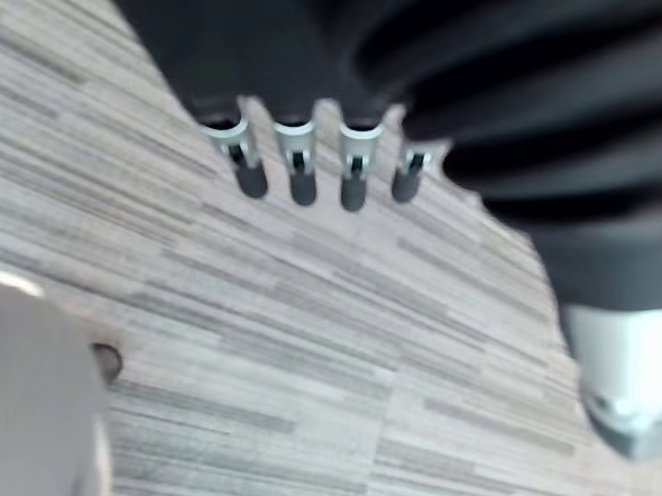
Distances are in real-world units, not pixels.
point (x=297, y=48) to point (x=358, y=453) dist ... 0.71 m
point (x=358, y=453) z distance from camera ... 0.65 m
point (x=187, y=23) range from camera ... 0.13 m
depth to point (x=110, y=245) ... 0.56 m
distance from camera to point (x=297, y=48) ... 0.13 m
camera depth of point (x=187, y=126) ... 0.65 m
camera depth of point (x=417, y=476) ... 0.69 m
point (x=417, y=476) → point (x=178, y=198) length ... 0.73 m
